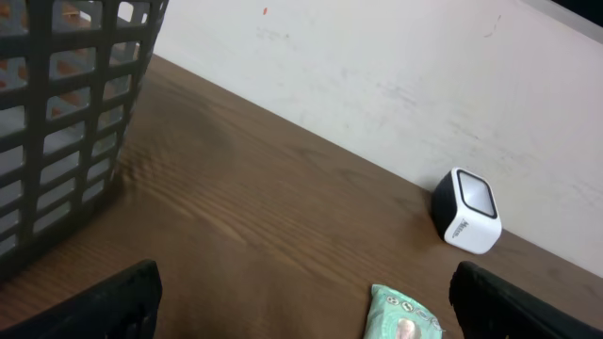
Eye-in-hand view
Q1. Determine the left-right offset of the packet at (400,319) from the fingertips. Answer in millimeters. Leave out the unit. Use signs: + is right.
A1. +91

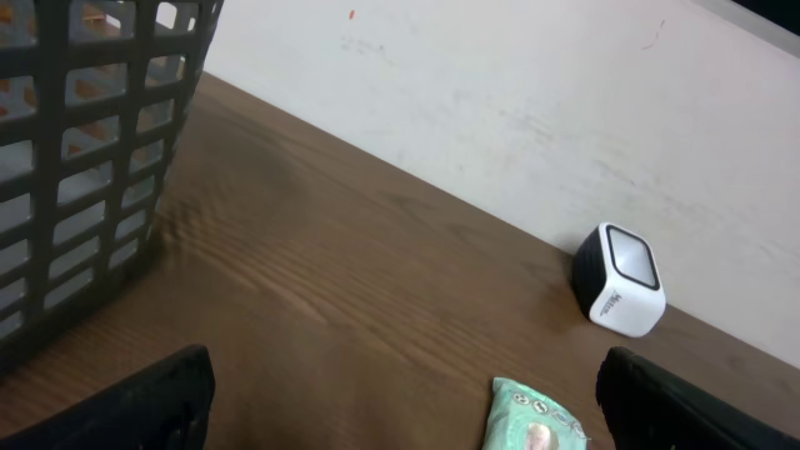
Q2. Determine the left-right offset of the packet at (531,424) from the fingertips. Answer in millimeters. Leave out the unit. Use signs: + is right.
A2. +91

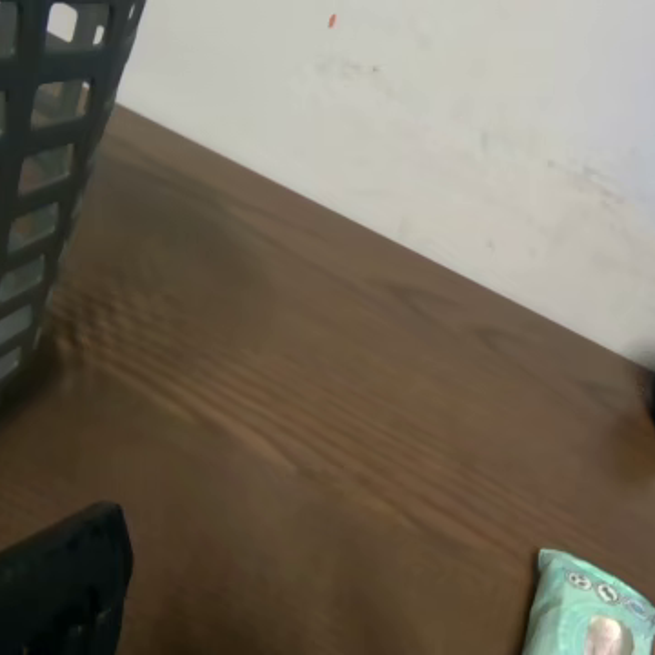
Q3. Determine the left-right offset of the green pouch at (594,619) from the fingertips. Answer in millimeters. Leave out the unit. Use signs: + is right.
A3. +91

